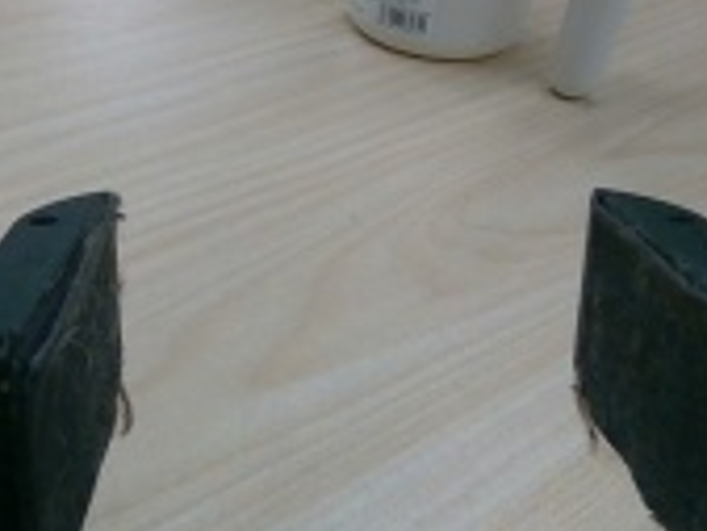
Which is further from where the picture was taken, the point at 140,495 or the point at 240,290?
the point at 240,290

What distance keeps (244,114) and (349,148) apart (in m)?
0.036

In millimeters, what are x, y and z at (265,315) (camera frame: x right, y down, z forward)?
(-21, 11, 215)

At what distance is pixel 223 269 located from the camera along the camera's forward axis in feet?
0.742

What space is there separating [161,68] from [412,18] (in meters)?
0.092

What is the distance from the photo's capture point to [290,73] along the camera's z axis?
0.316 meters

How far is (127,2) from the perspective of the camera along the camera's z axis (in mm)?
349

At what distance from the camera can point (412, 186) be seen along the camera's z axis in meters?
0.268

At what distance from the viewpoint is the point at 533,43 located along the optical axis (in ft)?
1.195

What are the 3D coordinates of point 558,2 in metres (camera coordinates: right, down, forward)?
(0.091, -0.118, 0.406)

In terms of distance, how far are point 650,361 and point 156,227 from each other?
168 mm

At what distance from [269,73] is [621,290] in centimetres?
23.7

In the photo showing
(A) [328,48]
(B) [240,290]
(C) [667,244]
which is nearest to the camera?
(C) [667,244]

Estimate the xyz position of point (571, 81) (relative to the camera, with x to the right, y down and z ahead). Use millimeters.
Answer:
(75, -65, 320)

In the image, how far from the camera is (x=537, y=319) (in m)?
0.228

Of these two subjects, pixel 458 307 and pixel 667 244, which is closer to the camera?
pixel 667 244

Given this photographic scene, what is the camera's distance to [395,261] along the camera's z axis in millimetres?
238

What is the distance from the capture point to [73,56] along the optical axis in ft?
1.005

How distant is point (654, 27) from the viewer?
395 mm

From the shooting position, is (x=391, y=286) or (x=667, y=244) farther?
(x=391, y=286)

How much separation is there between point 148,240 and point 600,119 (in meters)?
0.169

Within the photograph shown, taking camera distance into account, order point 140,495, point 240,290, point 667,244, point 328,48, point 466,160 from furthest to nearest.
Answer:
point 328,48 → point 466,160 → point 240,290 → point 140,495 → point 667,244

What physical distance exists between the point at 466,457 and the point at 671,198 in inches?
5.20
